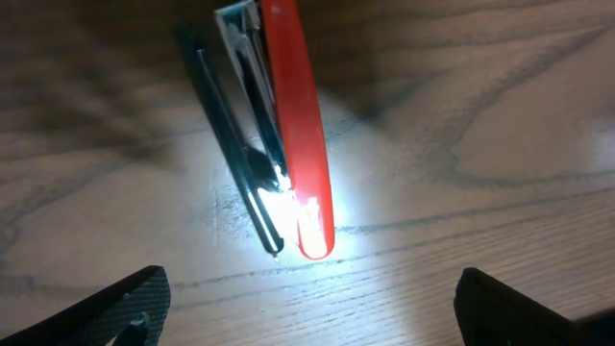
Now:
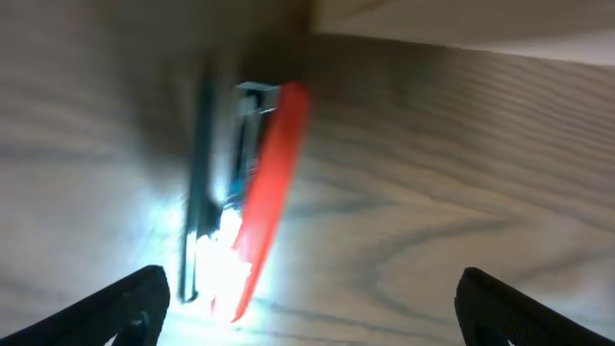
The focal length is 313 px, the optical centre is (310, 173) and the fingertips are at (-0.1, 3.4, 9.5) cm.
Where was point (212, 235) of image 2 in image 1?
[272, 183]
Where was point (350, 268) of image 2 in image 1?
[426, 161]
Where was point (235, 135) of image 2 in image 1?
[241, 74]
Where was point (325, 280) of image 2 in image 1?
[404, 183]
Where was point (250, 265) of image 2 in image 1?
[315, 199]
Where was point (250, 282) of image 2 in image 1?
[324, 214]
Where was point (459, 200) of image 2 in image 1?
[524, 31]
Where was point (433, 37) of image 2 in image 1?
out of view
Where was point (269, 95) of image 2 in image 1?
[250, 9]
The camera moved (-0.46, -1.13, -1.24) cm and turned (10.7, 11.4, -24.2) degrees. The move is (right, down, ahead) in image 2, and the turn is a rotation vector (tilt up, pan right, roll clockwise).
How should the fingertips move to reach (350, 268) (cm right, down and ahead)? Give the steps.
Same point in image 1: (426, 161)
Lens distortion: small
With the camera's turn undone = (426, 161) rotated by (-10.7, -11.4, 24.2) degrees = (345, 252)
Shift in y = 252 − 268 = -16 px
Pixels from centre = 252 − 173 = 79 px
Depth = (focal length × move down − pixels from centre × move ahead) ÷ shift = (313 × (-1.13) − 79 × (-1.24)) ÷ (-16) = (-353.69 − (-97.96)) ÷ (-16) = -255.73 ÷ (-16) = 16.0 cm
Right of the camera = (x − centre x) × depth ÷ focal length = (350 − 310) × 16.0 ÷ 313 = 2.0 cm
Down from the camera = (y − centre y) × depth ÷ focal length = (268 − 173) × 16.0 ÷ 313 = 4.9 cm
Offset = (right, down, depth) − fingertips = (2.0, 4.9, 16.0) − (-0.1, 3.4, 9.5) = (2.1, 1.5, 6.5) cm
Would closing now pinch that exact spot? no
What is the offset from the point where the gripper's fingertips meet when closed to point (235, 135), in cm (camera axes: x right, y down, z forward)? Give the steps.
Same point in image 1: (241, 74)
Lens distortion: small
With the camera's turn undone = (241, 74) rotated by (-10.7, -11.4, 24.2) degrees = (215, 98)
Shift in y = 98 − 135 = -37 px
Pixels from centre = 98 − 173 = -75 px
Depth = (focal length × move down − pixels from centre × move ahead) ÷ shift = (313 × (-1.13) − (-75) × (-1.24)) ÷ (-37) = (-353.69 − 93) ÷ (-37) = -446.69 ÷ (-37) = 12.1 cm
Right of the camera = (x − centre x) × depth ÷ focal length = (235 − 310) × 12.1 ÷ 313 = -2.9 cm
Down from the camera = (y − centre y) × depth ÷ focal length = (135 − 173) × 12.1 ÷ 313 = -1.5 cm
Offset = (right, down, depth) − fingertips = (-2.9, -1.5, 12.1) − (-0.1, 3.4, 9.5) = (-2.8, -4.9, 2.6) cm
Would closing now pinch that exact spot? no
